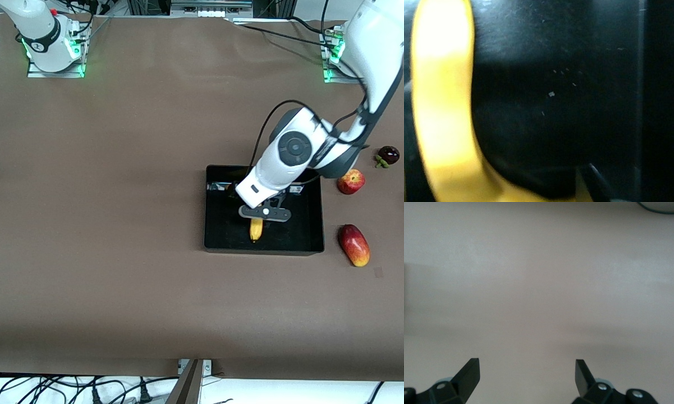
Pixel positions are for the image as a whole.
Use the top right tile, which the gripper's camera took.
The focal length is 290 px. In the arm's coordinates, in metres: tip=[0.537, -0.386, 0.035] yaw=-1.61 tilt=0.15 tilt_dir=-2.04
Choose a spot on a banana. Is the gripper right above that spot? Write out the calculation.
Banana: pixel (449, 129)
Spot straight below the gripper: (490, 163)
Offset right in the image ≈ -0.023 m
Offset up in the image ≈ 0.027 m
Image right, in the arm's axes = (cos(yaw), sin(yaw)) = (cos(-1.61), sin(-1.61)) = (-0.039, -0.999)
Image up, in the arm's axes = (-sin(yaw), cos(yaw)) = (0.999, -0.039)
Move = offset right · image right + offset up · image up = -0.023 · (-0.039, -0.999) + 0.027 · (0.999, -0.039) = (0.028, 0.022) m
New position = tip + move = (0.537, -0.386) + (0.028, 0.022) = (0.565, -0.364) m
Distance to move = √(0.028² + 0.022²) = 0.036 m
Lined up (within 0.02 m)? 0.036 ≥ 0.02, so no
